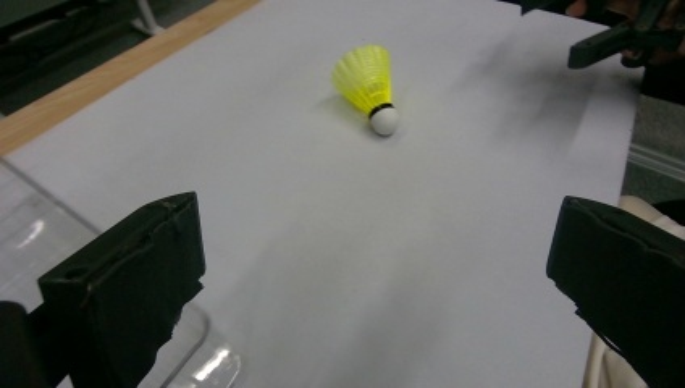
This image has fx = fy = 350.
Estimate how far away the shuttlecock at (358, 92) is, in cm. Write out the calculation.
Real size ≈ 5.0 cm
Edge pixels: (341, 95), (391, 88)
Size in the image = √((391 − 341)² + (95 − 88)²) = 50 px
Distance from the camera = focal length × real size ÷ size in the image = 350 × 5.0 ÷ 50 = 35.0 cm
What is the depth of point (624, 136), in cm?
34.2
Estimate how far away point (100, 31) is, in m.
1.74
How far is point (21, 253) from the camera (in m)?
0.26
